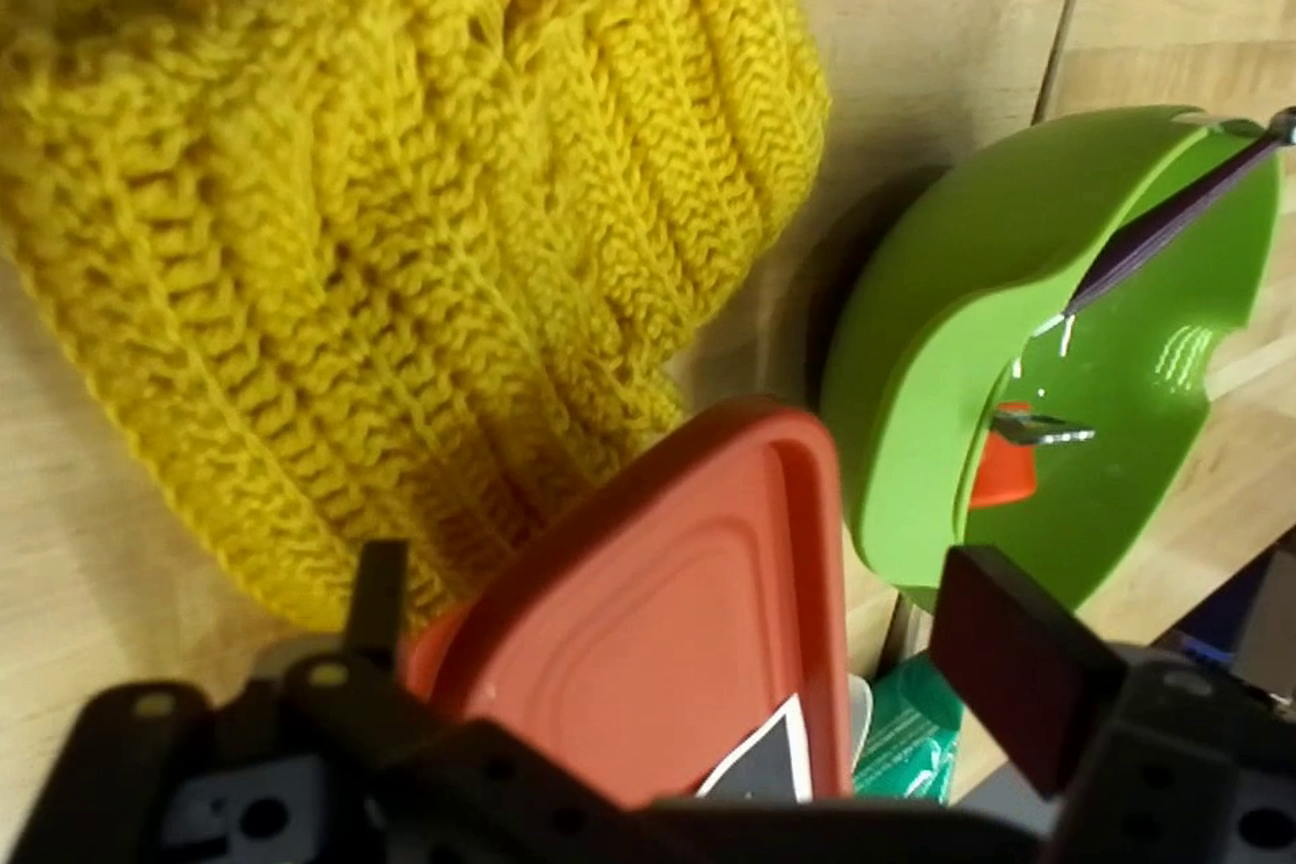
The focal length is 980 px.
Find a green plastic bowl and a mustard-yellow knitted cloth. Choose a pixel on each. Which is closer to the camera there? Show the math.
Green plastic bowl: pixel (986, 255), depth ≈ 27.4 cm
Mustard-yellow knitted cloth: pixel (387, 218), depth ≈ 18.5 cm
Compare the depths: 18.5 < 27.4
Closer: mustard-yellow knitted cloth
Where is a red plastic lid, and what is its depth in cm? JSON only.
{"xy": [654, 624], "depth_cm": 21.6}
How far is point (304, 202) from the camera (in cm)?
16.8
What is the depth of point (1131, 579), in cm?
76.6
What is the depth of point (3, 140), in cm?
14.1
